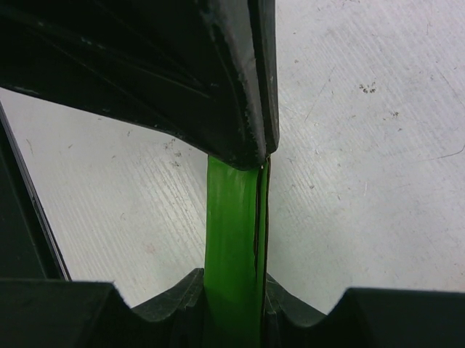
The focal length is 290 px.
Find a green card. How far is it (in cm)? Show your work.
Position in the image: (232, 218)
Edge pixels: (205, 250), (266, 253)
Span in the image = sqrt((266 - 205)**2 + (253 - 250)**2) = 61 px
Actual span ~ 2.4 cm
Distance from the camera = focal length * actual span / span in the image = 290 * 2.4 / 61 = 11.4 cm
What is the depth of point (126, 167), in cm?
22.1
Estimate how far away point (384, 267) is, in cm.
19.0
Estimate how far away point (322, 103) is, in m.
0.209
